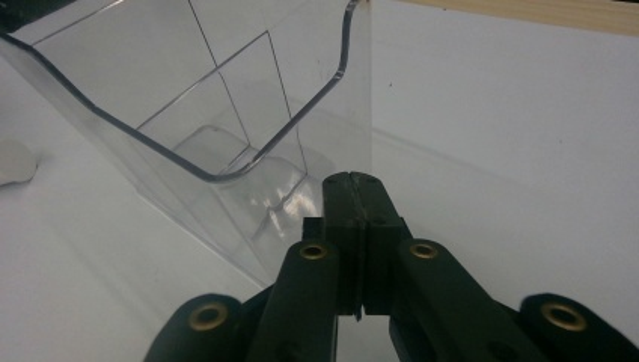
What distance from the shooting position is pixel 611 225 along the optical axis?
13.8 centimetres

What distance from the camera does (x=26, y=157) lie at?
0.204 m

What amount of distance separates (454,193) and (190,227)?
0.128 meters

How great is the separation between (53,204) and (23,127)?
0.106m

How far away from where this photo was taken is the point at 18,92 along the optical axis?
281 millimetres

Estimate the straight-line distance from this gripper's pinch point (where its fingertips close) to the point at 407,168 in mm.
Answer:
71

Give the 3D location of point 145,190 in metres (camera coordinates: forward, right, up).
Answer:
(0.167, -0.089, -0.005)

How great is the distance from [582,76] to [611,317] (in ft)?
0.461

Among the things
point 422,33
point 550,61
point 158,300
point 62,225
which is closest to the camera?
point 158,300

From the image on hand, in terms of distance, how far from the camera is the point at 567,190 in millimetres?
150

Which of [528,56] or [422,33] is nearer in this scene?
[528,56]

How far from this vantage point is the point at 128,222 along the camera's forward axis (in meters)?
0.175

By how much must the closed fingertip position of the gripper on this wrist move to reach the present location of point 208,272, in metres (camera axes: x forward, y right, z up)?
(0.038, -0.059, -0.034)

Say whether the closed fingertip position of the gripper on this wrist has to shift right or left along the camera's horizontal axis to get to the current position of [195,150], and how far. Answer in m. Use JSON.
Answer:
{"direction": "left", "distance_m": 0.085}

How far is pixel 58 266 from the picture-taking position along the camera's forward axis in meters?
0.164

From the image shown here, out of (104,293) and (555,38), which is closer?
(104,293)

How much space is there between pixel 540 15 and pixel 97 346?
369 millimetres

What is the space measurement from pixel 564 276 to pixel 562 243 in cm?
1.5

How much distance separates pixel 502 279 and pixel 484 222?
26 millimetres

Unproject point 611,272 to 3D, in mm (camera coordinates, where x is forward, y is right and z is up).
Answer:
(127, 115, -35)

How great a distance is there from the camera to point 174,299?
145mm

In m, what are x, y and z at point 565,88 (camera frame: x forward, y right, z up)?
(0.186, 0.142, 0.054)

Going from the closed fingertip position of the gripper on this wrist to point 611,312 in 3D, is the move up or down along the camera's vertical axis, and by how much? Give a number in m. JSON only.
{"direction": "down", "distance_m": 0.040}

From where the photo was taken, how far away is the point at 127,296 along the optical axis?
0.487 feet

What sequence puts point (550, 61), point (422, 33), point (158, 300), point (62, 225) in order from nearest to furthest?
1. point (158, 300)
2. point (62, 225)
3. point (550, 61)
4. point (422, 33)

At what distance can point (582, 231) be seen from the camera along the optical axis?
5.44 inches

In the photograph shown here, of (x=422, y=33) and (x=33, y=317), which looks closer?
(x=33, y=317)
